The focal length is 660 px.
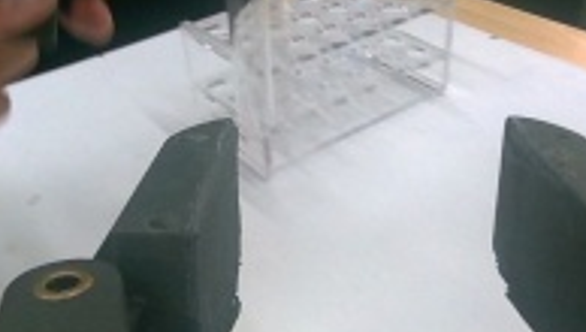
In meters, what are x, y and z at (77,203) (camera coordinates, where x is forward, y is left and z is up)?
(0.377, 0.122, -0.022)

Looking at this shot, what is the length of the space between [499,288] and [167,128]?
0.239 meters

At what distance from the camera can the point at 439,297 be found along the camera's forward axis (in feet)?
0.996

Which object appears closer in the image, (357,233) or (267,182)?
(357,233)

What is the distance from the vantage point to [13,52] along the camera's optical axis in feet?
0.790

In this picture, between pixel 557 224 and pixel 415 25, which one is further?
pixel 415 25

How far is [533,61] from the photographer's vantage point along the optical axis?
489 mm

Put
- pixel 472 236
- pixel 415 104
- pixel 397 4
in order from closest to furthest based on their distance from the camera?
1. pixel 472 236
2. pixel 397 4
3. pixel 415 104

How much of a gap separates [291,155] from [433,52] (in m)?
0.127

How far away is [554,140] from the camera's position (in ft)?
0.305

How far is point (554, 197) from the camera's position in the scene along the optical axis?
0.085m

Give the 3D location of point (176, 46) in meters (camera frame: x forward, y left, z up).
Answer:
(0.546, 0.095, 0.098)

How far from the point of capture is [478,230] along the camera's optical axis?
33.8 centimetres

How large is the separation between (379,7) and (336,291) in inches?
7.53

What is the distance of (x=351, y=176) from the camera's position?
384 mm

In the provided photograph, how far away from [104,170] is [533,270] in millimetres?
346

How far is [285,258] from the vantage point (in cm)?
33.2
